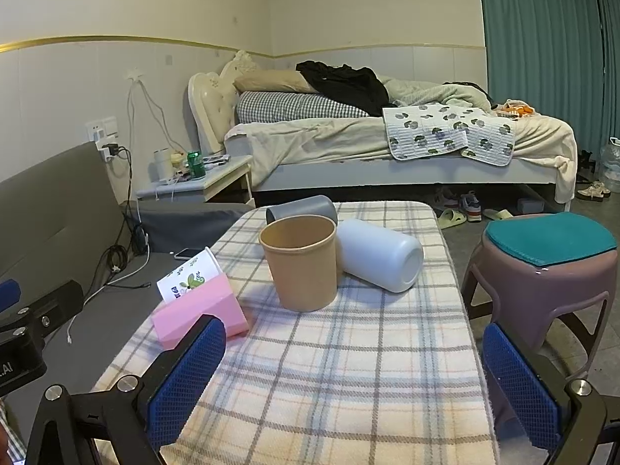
Query: How long is the brown cup at <312, 282>? In centimetres, please.
Result: 11.6
Query: The blanket at <435, 129> or the brown cup at <312, 282>: which one is nearer the camera?
Result: brown cup
Query: Which lies at a shorter distance from the camera: the purple stool at <530, 296> or the white paper cup at <201, 269>?
Result: white paper cup
Query: what depth is the checked cloth at <346, 420> at
In centimetres, please.
Result: 21.4
